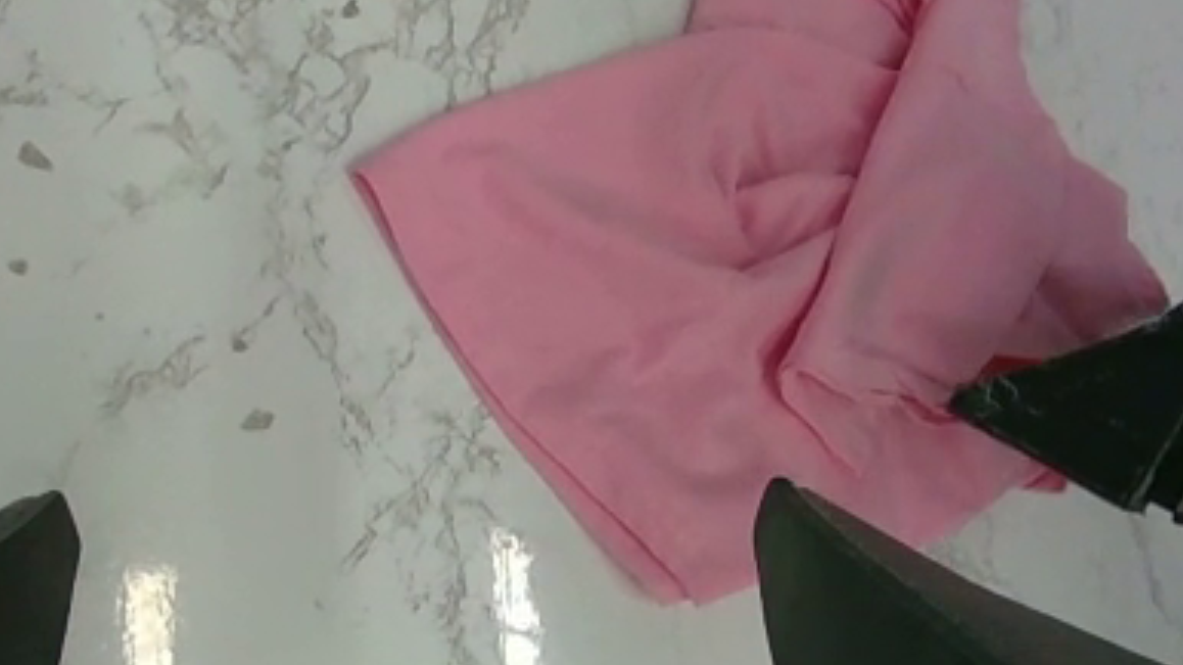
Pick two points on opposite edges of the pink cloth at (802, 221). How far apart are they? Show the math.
Actual span ≈ 25.5 cm
Edges: (680, 36), (989, 505)
Span in pixels = √((989 − 680)² + (505 − 36)²) = 562 px
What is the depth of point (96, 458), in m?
0.35
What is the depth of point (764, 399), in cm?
48.7
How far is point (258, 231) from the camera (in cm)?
39.0
